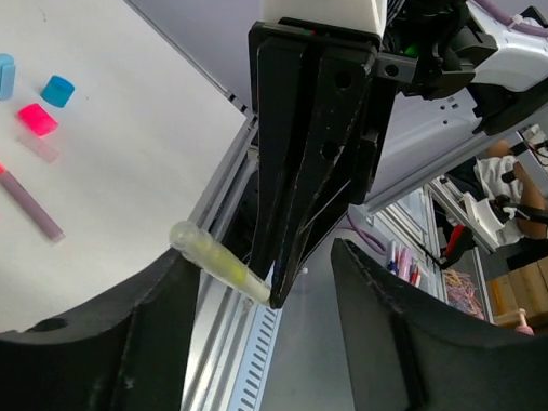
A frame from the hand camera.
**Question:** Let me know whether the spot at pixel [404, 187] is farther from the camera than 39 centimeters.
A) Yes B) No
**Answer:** A

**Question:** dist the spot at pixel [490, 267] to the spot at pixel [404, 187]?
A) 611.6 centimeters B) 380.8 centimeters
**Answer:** B

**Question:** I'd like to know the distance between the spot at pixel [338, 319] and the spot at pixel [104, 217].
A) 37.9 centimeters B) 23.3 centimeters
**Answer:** A

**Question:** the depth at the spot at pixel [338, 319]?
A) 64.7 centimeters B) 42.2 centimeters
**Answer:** A

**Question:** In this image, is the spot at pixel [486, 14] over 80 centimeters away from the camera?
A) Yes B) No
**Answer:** B

